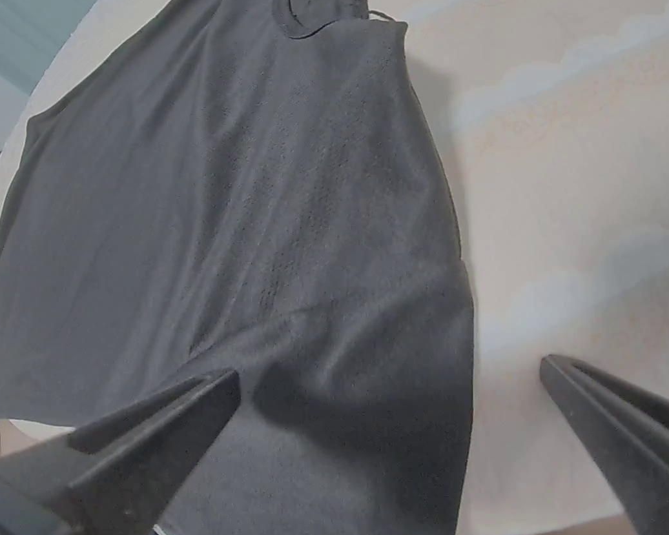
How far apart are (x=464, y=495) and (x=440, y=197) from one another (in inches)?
3.63

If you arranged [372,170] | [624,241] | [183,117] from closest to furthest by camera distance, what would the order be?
[624,241], [372,170], [183,117]

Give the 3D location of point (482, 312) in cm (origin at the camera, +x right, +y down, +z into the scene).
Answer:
(4.3, 1.4, 9.3)

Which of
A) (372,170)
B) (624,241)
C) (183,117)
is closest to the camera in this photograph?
(624,241)

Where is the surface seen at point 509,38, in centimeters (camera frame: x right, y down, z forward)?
(7.2, -9.3, 10.5)

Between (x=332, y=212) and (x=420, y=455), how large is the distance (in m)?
0.082

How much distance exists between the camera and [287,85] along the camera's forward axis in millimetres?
148

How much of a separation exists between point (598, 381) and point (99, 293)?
0.243 metres

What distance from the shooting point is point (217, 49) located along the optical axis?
0.194 meters

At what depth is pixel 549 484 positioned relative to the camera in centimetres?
7.6

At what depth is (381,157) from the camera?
0.111 m

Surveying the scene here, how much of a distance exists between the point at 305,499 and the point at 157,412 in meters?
0.061

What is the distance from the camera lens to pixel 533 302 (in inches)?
3.38

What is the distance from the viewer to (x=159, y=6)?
34.7 cm

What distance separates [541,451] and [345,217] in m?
0.094

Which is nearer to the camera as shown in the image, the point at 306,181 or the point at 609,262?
the point at 609,262

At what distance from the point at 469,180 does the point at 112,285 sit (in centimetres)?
20.2

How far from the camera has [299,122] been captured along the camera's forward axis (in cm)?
13.4

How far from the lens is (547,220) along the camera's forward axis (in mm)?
87

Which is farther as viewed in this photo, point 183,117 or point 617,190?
point 183,117

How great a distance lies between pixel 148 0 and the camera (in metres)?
0.401

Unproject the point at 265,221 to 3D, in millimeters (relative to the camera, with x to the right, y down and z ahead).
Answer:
(-27, -18, 131)

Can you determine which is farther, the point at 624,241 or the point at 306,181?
the point at 306,181
